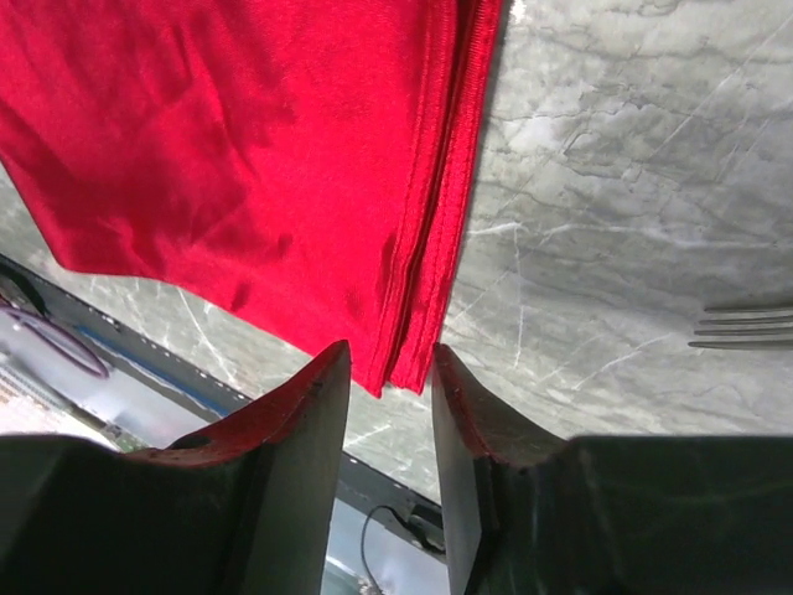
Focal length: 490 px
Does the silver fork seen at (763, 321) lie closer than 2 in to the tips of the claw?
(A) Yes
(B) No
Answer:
B
